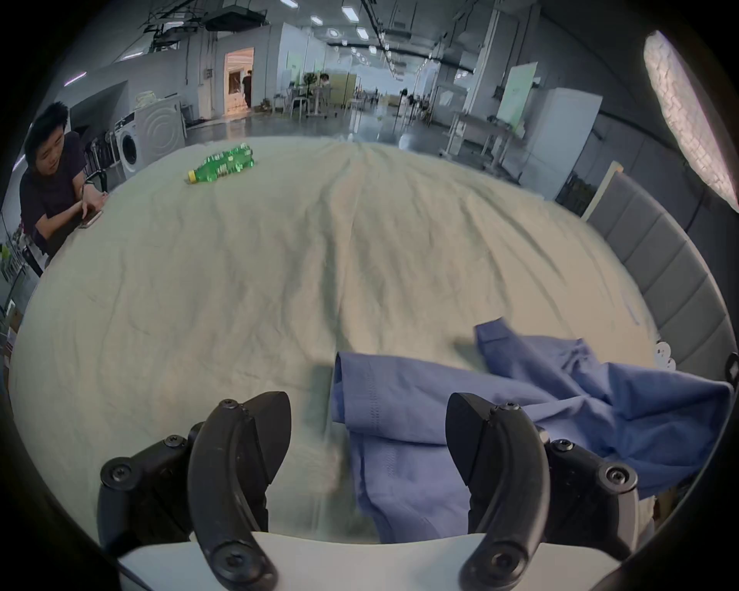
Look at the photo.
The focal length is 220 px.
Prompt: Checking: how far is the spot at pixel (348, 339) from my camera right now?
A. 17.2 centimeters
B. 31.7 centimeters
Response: A. 17.2 centimeters

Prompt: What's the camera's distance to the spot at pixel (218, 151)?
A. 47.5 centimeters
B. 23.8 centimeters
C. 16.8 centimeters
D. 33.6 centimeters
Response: A. 47.5 centimeters

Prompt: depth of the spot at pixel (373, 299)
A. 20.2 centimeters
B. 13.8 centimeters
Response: A. 20.2 centimeters

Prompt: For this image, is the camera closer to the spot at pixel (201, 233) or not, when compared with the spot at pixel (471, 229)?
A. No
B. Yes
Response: B. Yes

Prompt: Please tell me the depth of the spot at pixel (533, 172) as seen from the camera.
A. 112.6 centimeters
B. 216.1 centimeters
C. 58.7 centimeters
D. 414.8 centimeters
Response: B. 216.1 centimeters

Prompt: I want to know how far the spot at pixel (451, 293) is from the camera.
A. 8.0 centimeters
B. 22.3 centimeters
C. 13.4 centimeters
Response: B. 22.3 centimeters

